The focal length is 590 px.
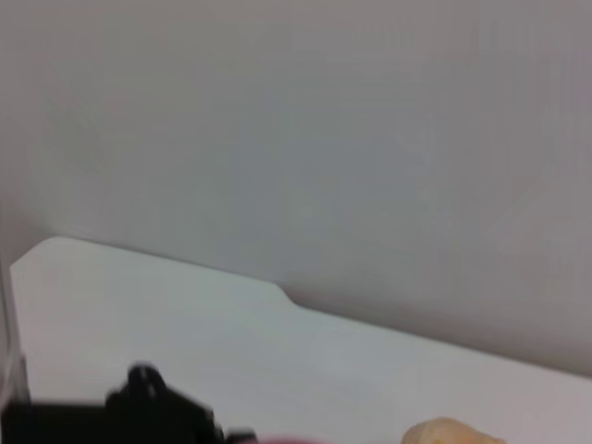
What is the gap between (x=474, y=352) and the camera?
0.500 metres

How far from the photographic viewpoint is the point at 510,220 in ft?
1.400

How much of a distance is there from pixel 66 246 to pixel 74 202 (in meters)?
0.091

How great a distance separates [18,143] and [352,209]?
429 millimetres

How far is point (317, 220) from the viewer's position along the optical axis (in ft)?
1.722

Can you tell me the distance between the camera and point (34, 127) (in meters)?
0.656

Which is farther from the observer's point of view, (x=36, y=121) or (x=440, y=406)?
(x=36, y=121)

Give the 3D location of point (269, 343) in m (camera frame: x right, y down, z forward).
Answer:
(-0.025, 0.115, 0.556)

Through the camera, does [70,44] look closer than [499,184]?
No

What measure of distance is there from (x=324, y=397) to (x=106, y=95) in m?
0.339

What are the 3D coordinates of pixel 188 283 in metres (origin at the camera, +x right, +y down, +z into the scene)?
(-0.119, 0.069, 0.658)

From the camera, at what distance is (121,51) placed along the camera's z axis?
20.14 inches

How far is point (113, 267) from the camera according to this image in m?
0.719

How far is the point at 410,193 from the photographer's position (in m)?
0.456

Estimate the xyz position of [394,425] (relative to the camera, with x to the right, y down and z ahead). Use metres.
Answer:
(0.077, 0.159, 0.461)

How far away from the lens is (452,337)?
1.767 feet

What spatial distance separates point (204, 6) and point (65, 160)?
310 millimetres

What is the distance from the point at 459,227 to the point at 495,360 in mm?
122

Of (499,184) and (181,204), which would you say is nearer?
(499,184)

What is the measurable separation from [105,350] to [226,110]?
278 millimetres

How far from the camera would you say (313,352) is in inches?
21.13
